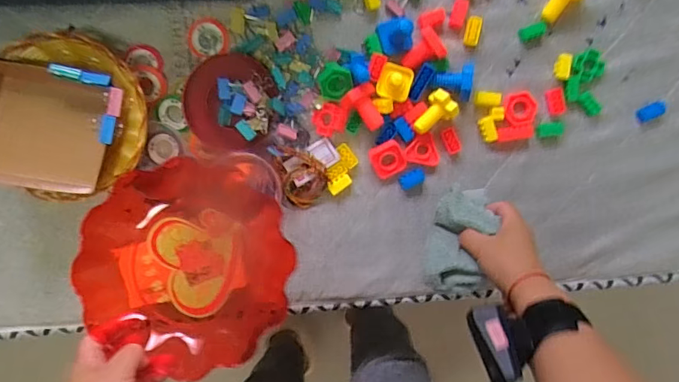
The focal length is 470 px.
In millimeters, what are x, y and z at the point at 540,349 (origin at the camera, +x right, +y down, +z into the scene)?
(173, 136, 403)

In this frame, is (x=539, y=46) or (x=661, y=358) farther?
(x=661, y=358)

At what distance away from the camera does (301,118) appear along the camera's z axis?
0.621m

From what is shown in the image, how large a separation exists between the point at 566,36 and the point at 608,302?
1.480m

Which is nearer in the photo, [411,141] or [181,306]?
[181,306]

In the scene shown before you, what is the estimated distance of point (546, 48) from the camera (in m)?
0.623

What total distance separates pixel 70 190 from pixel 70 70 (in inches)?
5.79

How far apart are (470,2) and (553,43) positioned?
0.126 m

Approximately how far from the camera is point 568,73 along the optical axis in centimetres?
62.0

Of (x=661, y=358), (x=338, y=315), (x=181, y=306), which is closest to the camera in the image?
(x=181, y=306)

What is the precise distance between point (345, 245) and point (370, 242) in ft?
0.113

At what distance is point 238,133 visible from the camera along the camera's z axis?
1.964 feet

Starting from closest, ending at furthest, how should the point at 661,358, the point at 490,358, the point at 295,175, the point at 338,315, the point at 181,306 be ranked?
1. the point at 490,358
2. the point at 181,306
3. the point at 295,175
4. the point at 338,315
5. the point at 661,358

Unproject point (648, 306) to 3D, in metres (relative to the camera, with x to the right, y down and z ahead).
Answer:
(1.044, 0.392, 1.590)

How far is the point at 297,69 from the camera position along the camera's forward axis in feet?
2.001

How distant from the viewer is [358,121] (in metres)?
0.612

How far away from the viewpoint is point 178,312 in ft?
1.638

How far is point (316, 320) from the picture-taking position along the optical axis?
1.112 metres

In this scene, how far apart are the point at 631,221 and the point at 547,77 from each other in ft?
0.756

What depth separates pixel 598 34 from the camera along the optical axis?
0.628m

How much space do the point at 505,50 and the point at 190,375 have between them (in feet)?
1.783

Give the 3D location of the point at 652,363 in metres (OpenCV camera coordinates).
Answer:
(1.054, 0.582, 1.584)

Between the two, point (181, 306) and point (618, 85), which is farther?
point (618, 85)
